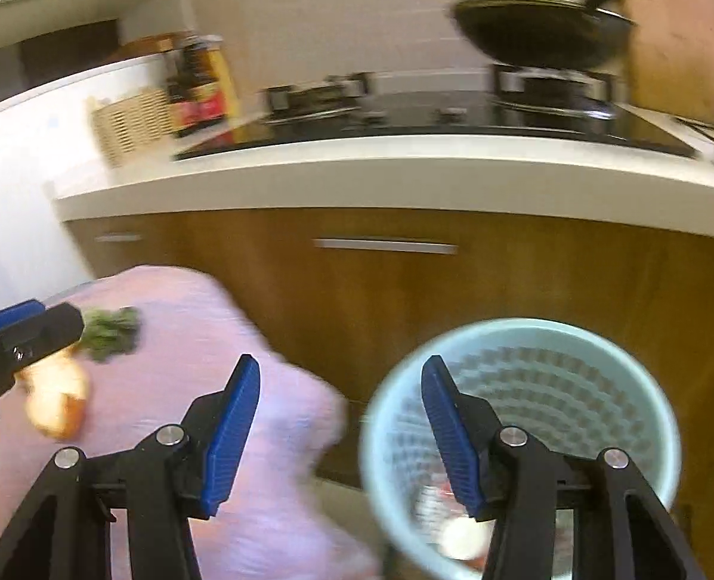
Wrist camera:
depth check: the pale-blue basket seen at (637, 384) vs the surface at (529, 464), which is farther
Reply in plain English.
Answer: Of the pale-blue basket seen at (637, 384) and the surface at (529, 464), the one with the larger depth is the pale-blue basket seen at (637, 384).
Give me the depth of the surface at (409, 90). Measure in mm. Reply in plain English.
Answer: The z-distance from the camera to the surface at (409, 90) is 774 millimeters.
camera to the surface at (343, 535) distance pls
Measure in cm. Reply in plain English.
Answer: Measured from the camera, the surface at (343, 535) is 27.3 centimeters away.
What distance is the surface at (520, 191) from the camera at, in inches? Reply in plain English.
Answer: In camera coordinates, the surface at (520, 191) has a depth of 11.3 inches.
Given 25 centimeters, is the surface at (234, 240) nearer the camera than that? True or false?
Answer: false
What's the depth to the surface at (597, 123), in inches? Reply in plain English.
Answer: The depth of the surface at (597, 123) is 13.9 inches.
